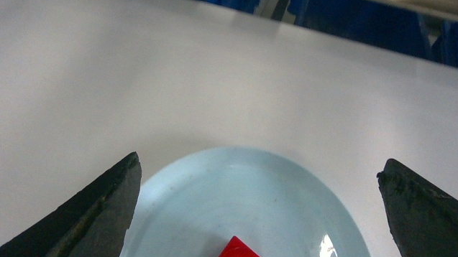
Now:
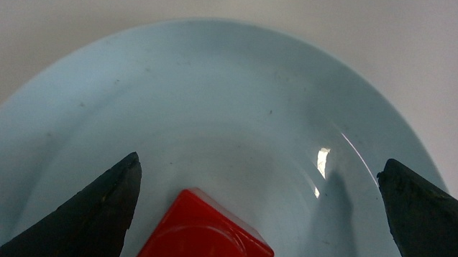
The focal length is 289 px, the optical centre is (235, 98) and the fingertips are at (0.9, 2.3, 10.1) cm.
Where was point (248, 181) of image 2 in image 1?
[262, 240]
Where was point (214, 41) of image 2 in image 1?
[246, 157]
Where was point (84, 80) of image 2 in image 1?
[174, 175]
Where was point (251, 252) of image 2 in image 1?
out of view
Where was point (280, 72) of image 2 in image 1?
[281, 177]
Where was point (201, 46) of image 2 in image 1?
[239, 159]
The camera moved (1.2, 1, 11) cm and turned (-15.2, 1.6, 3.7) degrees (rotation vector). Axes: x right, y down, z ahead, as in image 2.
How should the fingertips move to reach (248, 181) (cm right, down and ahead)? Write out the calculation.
In image 1: (262, 240)
Lens distortion: small, but the point shifts too little to triangulate reliably
Depth ≈ 11.8 cm
Right of the camera = (x - centre x) · depth / focal length = (248 - 235) · 11.8 / 289 = 0.5 cm
Down from the camera = (y - centre y) · depth / focal length = (181 - 98) · 11.8 / 289 = 3.4 cm
From the fingertips = (right, down, depth) - fingertips = (0.5, 3.4, 11.8) - (0.9, 2.3, 10.1) = (-0.4, 1.1, 1.7) cm
Between the fingers? no
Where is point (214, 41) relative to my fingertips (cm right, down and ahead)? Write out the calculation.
In image 1: (246, 157)
Lens distortion: small
Without the rotation = (246, 157) rotated by (15.2, -1.6, -3.7) degrees = (239, 79)
Disparity in y = 79 - 41 = 38 px
Pixels from centre = 79 - 98 = -19 px
Depth = (focal length · move down - pixels from centre · move ahead) / disparity = (289 · 1 - (-19) · 11) / 38 = (289 - (-209)) / 38 = 498 / 38 = 13.1 cm
Right of the camera = (x - centre x) · depth / focal length = (214 - 235) · 13.1 / 289 = -1.0 cm
Down from the camera = (y - centre y) · depth / focal length = (41 - 98) · 13.1 / 289 = -2.6 cm
From the fingertips = (right, down, depth) - fingertips = (-1.0, -2.6, 13.1) - (0.9, 2.3, 10.1) = (-1.9, -4.9, 3.0) cm
Between the fingers? no
